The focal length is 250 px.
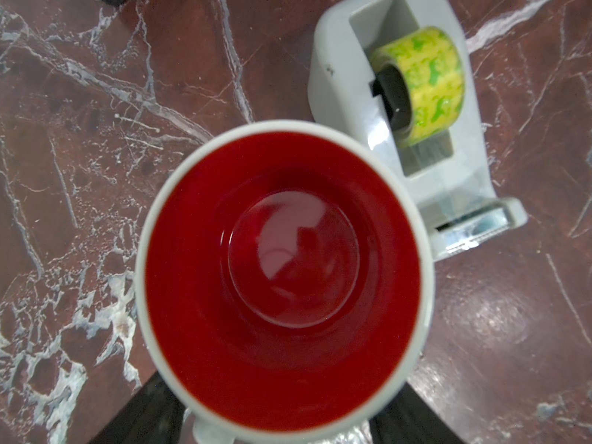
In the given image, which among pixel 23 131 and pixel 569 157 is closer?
pixel 569 157

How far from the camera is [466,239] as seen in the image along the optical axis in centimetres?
10.5

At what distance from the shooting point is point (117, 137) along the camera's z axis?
16.3 cm

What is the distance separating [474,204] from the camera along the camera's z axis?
115 mm

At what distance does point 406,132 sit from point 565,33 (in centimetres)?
12.5

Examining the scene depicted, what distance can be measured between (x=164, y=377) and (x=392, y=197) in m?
0.08

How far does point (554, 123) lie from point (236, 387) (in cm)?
19.8

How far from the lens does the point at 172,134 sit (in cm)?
16.0

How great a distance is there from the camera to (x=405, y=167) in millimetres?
116

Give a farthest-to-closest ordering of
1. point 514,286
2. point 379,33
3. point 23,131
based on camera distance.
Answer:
point 23,131
point 514,286
point 379,33

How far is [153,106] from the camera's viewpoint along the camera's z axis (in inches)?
6.37

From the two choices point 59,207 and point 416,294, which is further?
point 59,207

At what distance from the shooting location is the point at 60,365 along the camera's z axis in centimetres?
15.7

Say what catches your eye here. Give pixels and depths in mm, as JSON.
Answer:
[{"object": "white mug", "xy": [282, 269], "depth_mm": 139}, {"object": "grey tape dispenser", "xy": [339, 76], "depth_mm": 105}]

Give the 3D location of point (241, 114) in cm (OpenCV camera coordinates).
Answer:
(-3.6, -6.5, 15.8)

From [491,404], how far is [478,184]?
0.11 meters

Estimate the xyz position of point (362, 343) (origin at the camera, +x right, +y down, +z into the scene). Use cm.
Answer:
(2.3, 4.1, 9.4)

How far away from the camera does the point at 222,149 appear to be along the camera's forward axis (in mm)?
78
